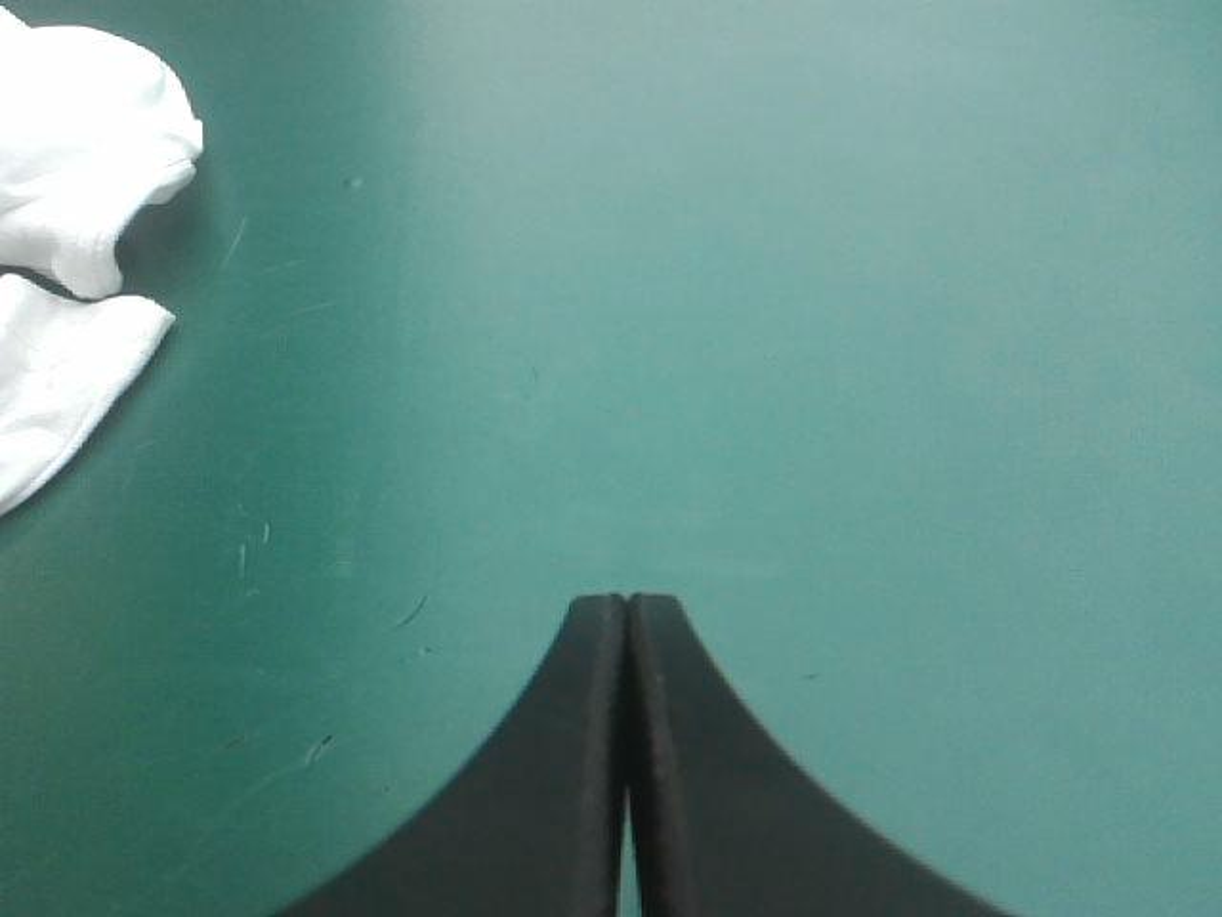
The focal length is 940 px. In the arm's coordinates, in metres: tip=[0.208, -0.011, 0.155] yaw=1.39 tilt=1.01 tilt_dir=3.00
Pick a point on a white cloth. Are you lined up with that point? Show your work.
White cloth: at (69, 354)
Going straight down, the gripper lands at: (633, 823)
Error right in the image ≈ -0.151 m
Error up in the image ≈ 0.116 m
Image right, in the arm's axes = (cos(yaw), sin(yaw)) = (cos(1.39), sin(1.39)) = (0.180, 0.984)
Image up, in the arm's axes = (-sin(yaw), cos(yaw)) = (-0.984, 0.180)
Move = error right × image right + error up × image up = -0.151 × (0.180, 0.984) + 0.116 × (-0.984, 0.180) = (-0.141, -0.128) m
Target = tip + move = (0.208, -0.011) + (-0.141, -0.128) = (0.067, -0.139) m
Distance to move = √((-0.141)² + (-0.128)²) = 0.190 m
Lined up (within 0.02 m)? 0.190 ≥ 0.02, so no
